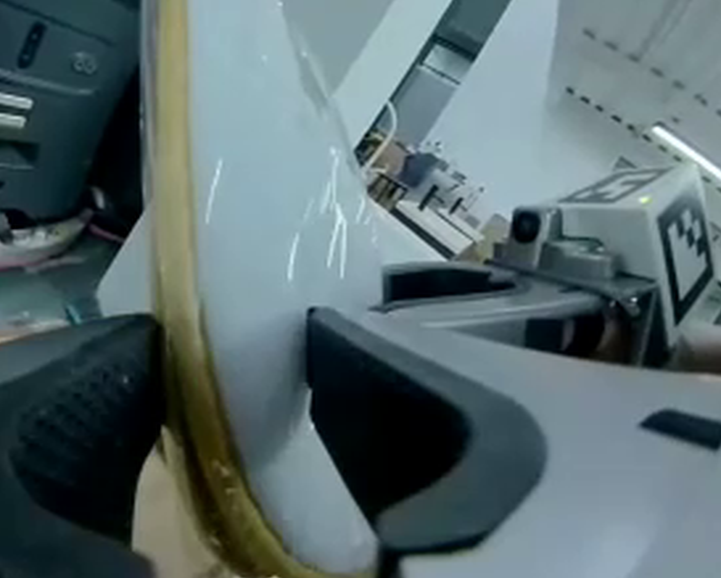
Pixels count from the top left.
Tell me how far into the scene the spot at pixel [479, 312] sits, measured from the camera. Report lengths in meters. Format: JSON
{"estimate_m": 0.16}
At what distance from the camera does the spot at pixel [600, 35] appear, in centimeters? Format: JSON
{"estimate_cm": 327}
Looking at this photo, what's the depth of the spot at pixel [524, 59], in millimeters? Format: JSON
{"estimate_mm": 5216}
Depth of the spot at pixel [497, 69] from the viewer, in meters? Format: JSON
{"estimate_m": 5.35}
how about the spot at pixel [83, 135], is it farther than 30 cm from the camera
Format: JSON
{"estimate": true}
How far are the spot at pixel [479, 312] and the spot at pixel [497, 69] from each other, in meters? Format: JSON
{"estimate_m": 6.35}
